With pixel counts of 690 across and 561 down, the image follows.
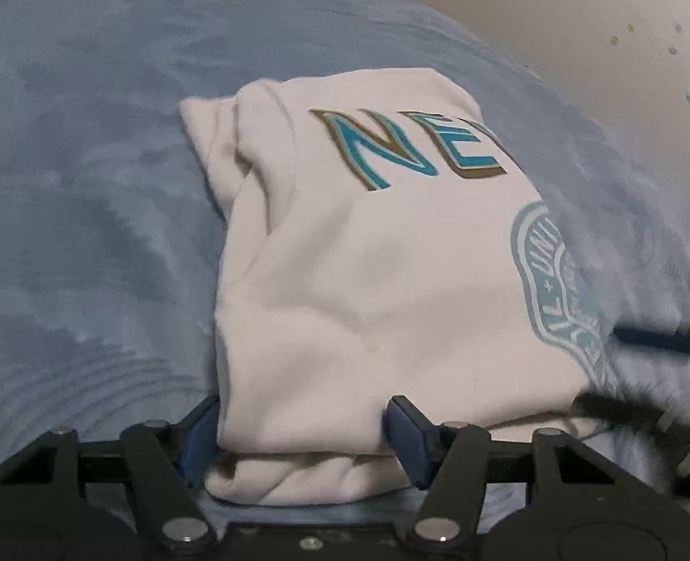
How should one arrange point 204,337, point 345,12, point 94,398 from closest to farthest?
1. point 94,398
2. point 204,337
3. point 345,12

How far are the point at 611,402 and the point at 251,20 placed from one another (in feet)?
1.808

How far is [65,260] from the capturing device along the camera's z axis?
150mm

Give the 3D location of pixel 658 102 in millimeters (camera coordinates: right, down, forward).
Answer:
(1152, -659, 1168)

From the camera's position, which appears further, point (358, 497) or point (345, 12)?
point (345, 12)

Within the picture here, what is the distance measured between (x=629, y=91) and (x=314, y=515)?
5.841 ft

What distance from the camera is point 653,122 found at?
119.9cm

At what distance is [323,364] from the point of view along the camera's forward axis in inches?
5.71

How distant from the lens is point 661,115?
116.9cm

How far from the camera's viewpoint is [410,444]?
0.116 metres

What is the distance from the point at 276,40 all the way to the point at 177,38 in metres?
0.117

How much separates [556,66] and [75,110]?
74.98 inches

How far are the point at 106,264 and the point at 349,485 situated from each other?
0.127m

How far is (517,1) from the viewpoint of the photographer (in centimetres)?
166.0

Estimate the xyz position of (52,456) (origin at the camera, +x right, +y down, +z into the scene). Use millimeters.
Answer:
(-64, 39, 74)

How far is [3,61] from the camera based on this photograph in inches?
9.95

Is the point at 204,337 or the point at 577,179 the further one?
the point at 577,179

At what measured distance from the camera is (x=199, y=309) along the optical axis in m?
0.162

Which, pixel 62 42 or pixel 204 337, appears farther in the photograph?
pixel 62 42

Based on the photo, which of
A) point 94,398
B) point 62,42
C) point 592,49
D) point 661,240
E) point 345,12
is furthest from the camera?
point 592,49

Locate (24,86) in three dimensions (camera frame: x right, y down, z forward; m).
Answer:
(-0.235, -0.151, 0.233)

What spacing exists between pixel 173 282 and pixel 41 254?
0.060 m

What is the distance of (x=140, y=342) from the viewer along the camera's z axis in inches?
5.57
